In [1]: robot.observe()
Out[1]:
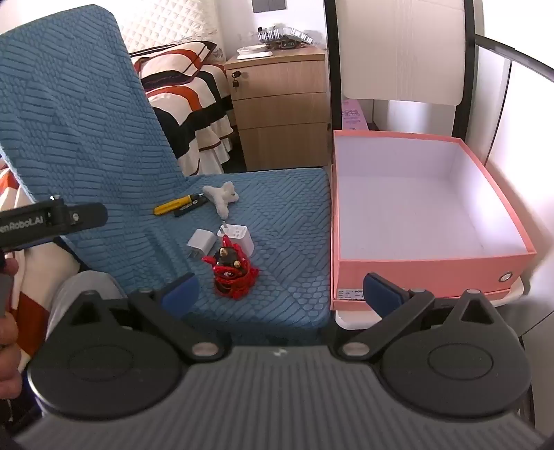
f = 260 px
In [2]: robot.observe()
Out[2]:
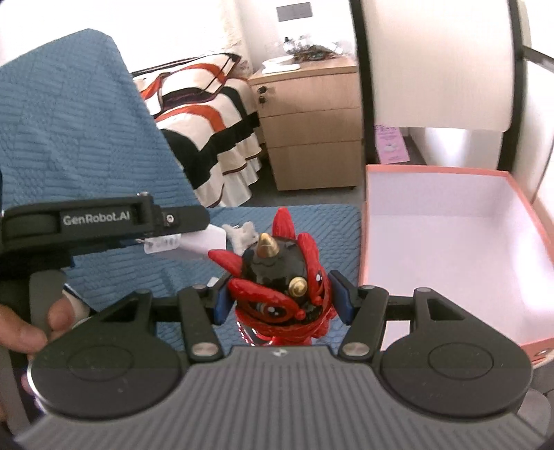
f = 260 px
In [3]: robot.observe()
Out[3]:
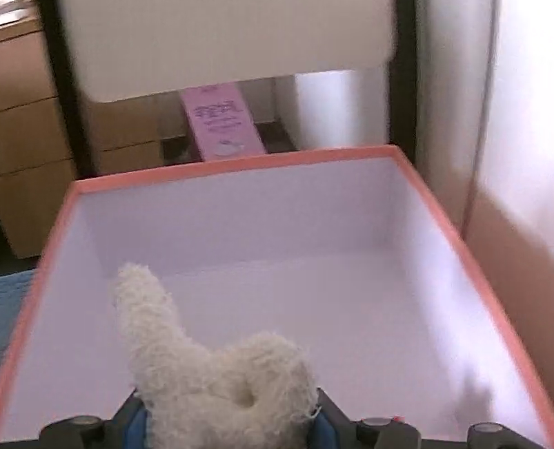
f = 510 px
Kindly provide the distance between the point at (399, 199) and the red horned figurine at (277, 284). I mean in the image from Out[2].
About 42.7 centimetres apart.

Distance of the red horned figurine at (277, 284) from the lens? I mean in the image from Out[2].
11.1 centimetres, roughly.

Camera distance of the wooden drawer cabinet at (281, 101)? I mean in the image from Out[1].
Maybe 101.6 centimetres.

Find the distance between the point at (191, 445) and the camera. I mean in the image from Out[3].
About 10.9 centimetres.

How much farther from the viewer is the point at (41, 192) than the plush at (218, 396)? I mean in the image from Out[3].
That's about 94.1 centimetres.

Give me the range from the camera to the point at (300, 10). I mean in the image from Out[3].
The camera is 44.1 centimetres from the point at (300, 10).

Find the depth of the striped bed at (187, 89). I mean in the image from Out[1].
Close to 80.0 centimetres.

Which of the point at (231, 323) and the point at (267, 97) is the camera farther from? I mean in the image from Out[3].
The point at (267, 97) is further away.

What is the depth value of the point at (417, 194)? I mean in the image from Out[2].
44.8 centimetres, roughly.

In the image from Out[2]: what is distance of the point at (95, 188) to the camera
Around 35.1 centimetres.

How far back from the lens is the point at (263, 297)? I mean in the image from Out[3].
Maybe 48.0 centimetres.

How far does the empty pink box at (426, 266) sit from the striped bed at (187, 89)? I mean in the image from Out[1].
Estimated: 90.0 centimetres.

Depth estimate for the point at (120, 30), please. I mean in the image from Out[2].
96.0 centimetres, roughly.

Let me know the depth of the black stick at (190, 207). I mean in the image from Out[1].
56.4 centimetres from the camera.

